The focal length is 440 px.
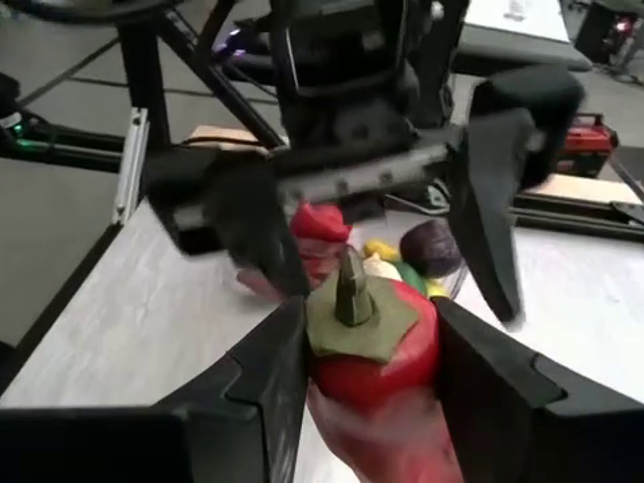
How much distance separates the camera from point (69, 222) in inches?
80.84

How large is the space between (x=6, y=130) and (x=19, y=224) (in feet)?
5.48

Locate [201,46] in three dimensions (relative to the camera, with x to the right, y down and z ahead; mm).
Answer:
(-138, -225, 504)

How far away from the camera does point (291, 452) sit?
82mm

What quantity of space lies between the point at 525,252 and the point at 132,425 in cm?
62.5

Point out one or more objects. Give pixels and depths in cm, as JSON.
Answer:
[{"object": "green cap", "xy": [358, 322], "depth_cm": 9.0}]

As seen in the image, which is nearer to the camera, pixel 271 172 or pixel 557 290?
pixel 271 172

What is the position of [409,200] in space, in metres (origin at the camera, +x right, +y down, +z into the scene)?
(0.124, -0.057, 0.615)

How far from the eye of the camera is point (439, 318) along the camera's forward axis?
94 millimetres

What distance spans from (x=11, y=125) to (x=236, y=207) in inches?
25.50

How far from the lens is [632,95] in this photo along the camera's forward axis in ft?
13.58

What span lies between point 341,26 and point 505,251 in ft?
0.36

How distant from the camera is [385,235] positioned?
22.64 inches

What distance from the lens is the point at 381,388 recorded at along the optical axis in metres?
0.09

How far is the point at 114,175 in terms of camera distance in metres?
0.64

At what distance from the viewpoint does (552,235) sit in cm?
62.3

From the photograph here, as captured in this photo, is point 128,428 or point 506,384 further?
point 506,384

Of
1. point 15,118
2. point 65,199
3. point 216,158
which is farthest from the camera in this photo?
point 65,199
